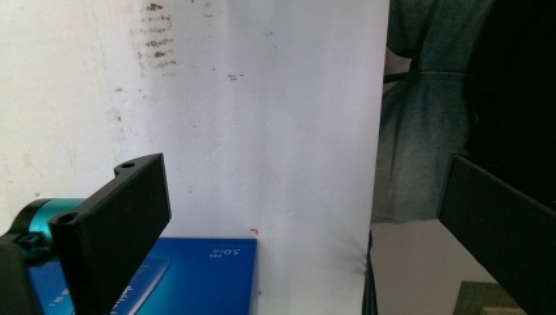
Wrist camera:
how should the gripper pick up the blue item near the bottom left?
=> line the fingers up with two opposite sides and squeeze gently so it doesn't get crushed or dented.
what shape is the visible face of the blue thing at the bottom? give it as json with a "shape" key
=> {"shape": "rectangle"}
Are the camera and the box at [198, 272] less than 600 mm apart? Answer yes or no.
=> yes
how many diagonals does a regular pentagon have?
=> a regular pentagon has five diagonals.
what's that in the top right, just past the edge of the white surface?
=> it looks like some greyish denim clothing, probably worn by someone standing there.
